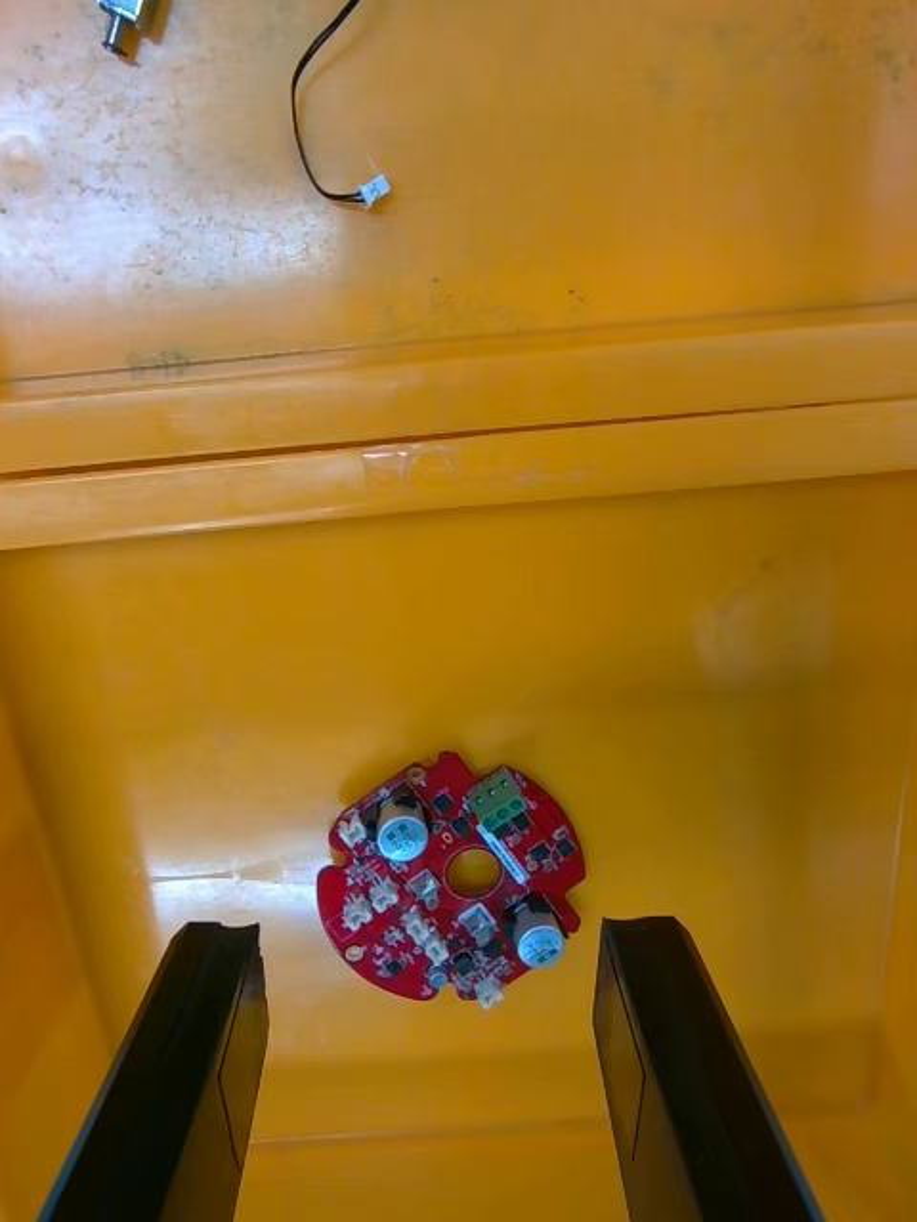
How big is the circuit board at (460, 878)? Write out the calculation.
Physical size ≈ 9.0 cm
Edge pixels: (344, 959), (561, 809)
Size in the image = √((561 - 344)² + (959 - 809)²) = 264 px
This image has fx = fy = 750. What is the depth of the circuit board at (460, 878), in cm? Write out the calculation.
Distance = focal length × physical size / size in the image = 750 × 9.0 / 264 = 25.6 cm
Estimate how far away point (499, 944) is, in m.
0.260
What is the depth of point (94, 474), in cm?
15.9
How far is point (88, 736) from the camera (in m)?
0.252
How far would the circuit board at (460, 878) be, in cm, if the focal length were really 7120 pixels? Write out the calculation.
Distance = focal length × physical size / size in the image = 7120 × 9.0 / 264 = 242.7 cm
